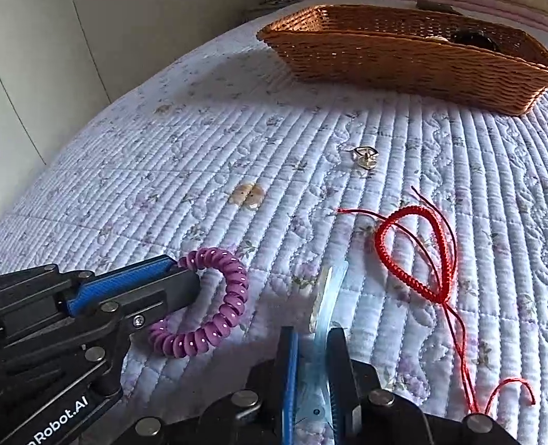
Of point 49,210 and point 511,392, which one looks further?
point 49,210

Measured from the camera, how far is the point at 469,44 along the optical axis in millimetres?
246

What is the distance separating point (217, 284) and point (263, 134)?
13.6 cm

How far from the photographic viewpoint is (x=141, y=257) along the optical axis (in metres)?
0.177

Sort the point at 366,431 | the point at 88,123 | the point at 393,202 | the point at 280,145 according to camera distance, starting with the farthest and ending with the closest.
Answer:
the point at 88,123
the point at 280,145
the point at 393,202
the point at 366,431

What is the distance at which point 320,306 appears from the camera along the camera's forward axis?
4.73 inches

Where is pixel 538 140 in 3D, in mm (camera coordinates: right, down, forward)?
(217, -78, 194)

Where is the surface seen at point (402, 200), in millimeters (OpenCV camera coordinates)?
(72, -13, 171)

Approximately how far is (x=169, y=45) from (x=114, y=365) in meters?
1.514

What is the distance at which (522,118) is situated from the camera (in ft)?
0.726

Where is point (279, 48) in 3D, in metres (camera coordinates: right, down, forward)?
(0.001, -0.165, 0.271)

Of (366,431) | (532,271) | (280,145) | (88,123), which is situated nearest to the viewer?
(366,431)

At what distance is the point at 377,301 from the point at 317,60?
0.234 m

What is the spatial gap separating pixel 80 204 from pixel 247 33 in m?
0.488

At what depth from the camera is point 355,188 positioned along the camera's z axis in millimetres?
183

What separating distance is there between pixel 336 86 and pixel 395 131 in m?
0.100

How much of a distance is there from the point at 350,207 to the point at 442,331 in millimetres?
83

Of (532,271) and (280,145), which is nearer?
(532,271)

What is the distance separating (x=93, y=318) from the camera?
9.9 cm

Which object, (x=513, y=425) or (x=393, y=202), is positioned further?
(x=393, y=202)

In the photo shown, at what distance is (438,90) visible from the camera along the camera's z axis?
246 millimetres

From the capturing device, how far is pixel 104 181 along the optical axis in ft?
0.817

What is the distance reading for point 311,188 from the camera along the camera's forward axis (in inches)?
7.44
